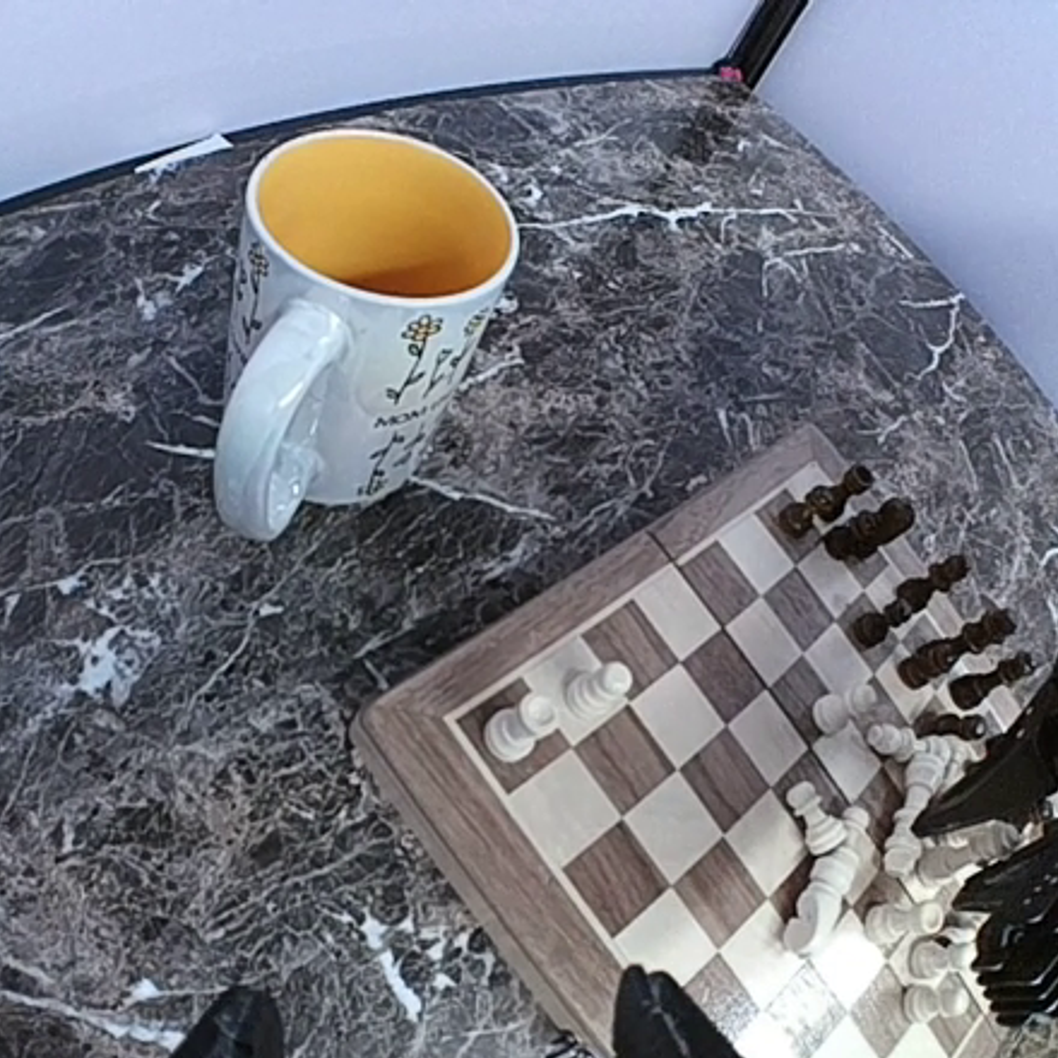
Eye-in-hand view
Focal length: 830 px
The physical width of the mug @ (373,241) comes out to eight centimetres.
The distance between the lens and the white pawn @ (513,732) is twenty-six centimetres.
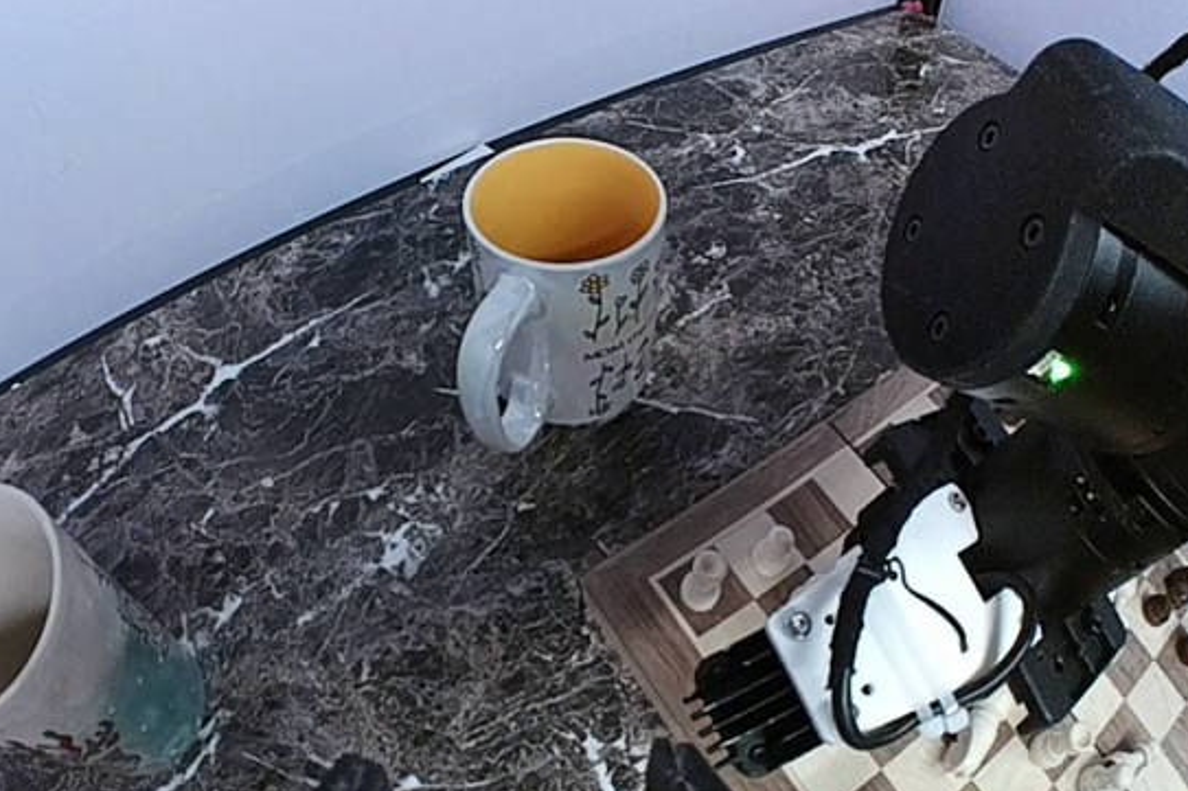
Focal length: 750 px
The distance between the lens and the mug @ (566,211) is thirty-six centimetres.
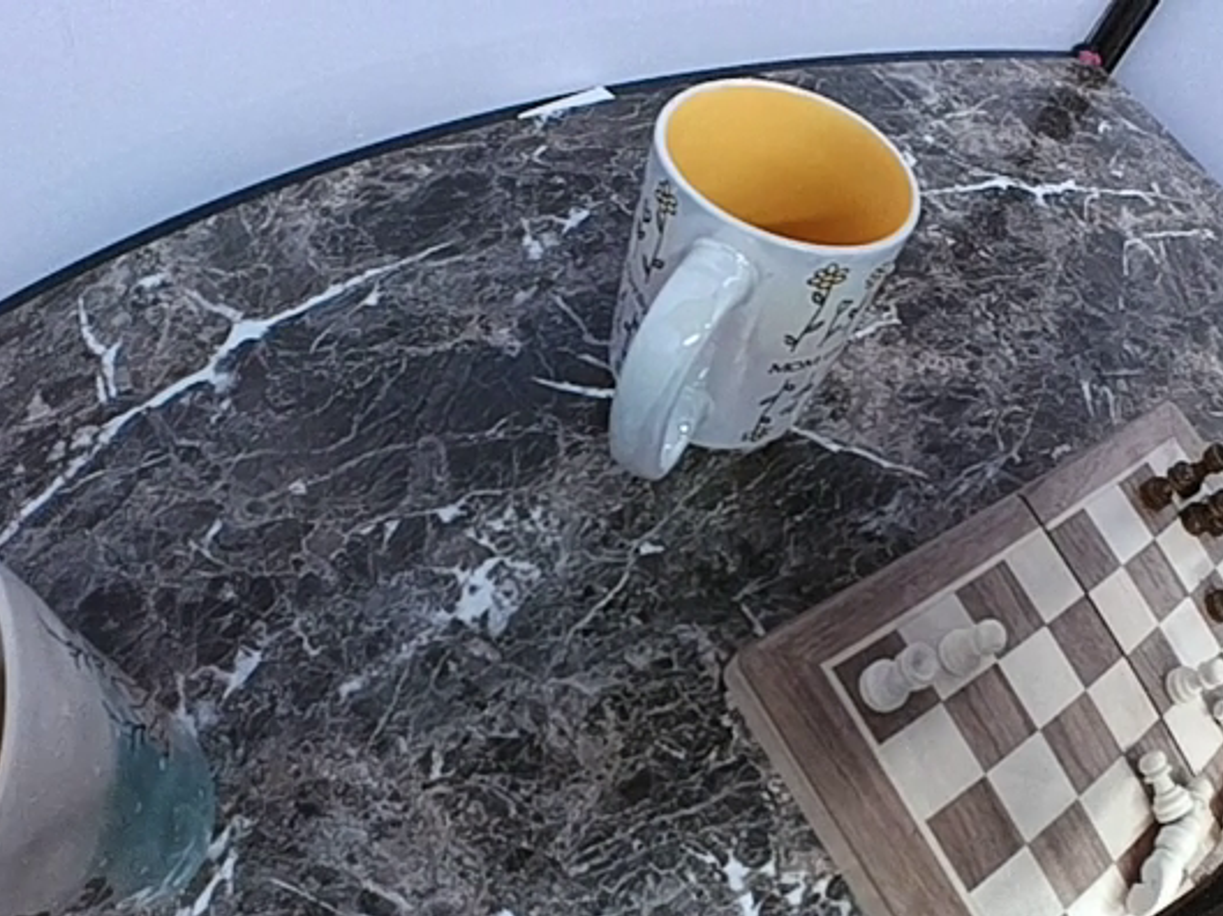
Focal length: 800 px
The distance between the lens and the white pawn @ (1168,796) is twenty-six centimetres.
